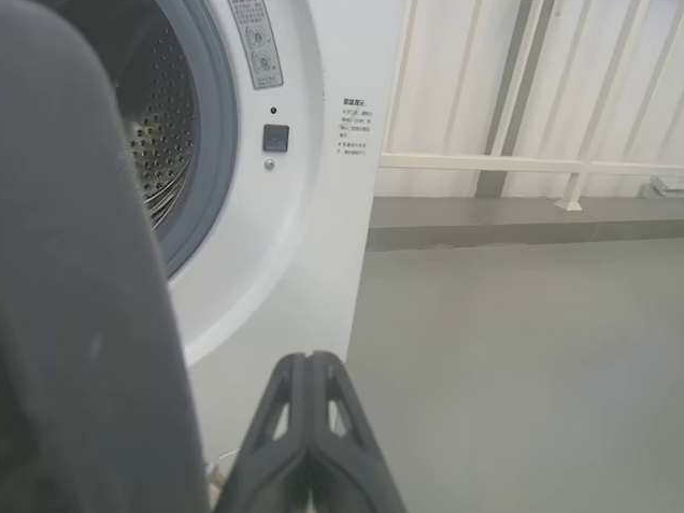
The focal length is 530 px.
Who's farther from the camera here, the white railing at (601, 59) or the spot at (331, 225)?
The white railing at (601, 59), I'd say.
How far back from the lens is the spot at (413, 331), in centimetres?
106.7 centimetres, roughly.
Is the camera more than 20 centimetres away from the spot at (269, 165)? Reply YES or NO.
YES.
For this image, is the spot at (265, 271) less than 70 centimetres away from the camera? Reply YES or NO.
YES.
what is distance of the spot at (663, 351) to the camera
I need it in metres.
Around 1.121 metres.
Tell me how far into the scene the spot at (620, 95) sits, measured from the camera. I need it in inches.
About 58.0 inches.
